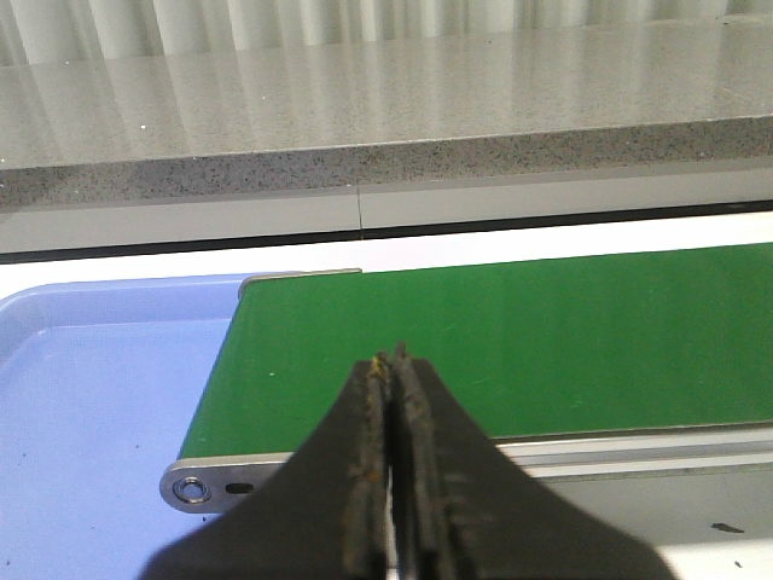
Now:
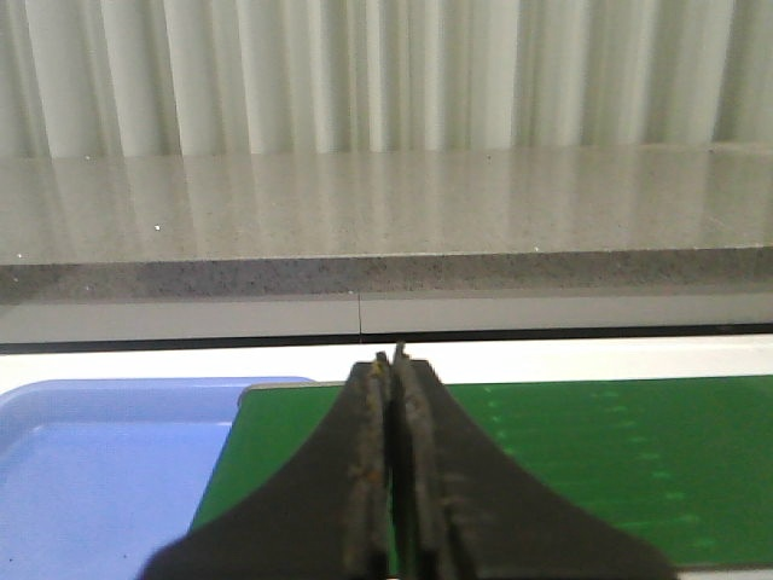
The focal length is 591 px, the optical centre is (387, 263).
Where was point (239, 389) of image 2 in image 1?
[237, 285]
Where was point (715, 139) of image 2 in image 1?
[730, 12]
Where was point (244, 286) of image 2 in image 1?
[238, 184]
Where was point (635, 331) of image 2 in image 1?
[643, 213]
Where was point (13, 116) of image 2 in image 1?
out of view
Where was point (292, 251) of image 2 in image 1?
[285, 145]
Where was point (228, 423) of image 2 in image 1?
[227, 319]
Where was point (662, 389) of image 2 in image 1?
[672, 261]
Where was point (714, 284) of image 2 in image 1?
[727, 159]
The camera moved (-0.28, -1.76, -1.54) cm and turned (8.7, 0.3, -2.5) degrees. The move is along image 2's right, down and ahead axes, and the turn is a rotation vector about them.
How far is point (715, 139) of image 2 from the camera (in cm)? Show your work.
Same point in image 1: (730, 12)
Lens distortion: small
Without the rotation = (730, 12) rotated by (-8.7, -0.3, 2.5) degrees = (718, 127)
Parallax in y = 127 − 139 = -12 px
Pixels from centre = 127 − 263 = -136 px
Depth = (focal length × move down − pixels from centre × move ahead) ÷ parallax = (591 × (-1.76) − (-136) × (-1.54)) ÷ (-12) = (-1040.16 − 209.44) ÷ (-12) = -1249.6 ÷ (-12) = 104.1 cm
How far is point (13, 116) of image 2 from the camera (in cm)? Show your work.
Same point in image 1: out of view, so can't triangulate
Estimated depth ≈ 102.8 cm
